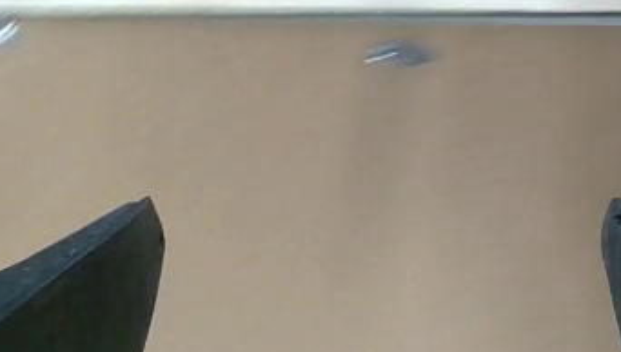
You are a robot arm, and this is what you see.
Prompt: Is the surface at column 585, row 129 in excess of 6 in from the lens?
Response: Yes.

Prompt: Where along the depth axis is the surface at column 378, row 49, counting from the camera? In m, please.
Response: The camera is 0.29 m from the surface at column 378, row 49.

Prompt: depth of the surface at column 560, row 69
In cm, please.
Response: Roughly 26 cm from the viewpoint.

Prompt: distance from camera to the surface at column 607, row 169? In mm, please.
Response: It's roughly 252 mm from the lens.

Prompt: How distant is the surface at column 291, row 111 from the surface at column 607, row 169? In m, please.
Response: About 0.12 m.

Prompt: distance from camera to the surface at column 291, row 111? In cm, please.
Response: Looks like 31 cm.

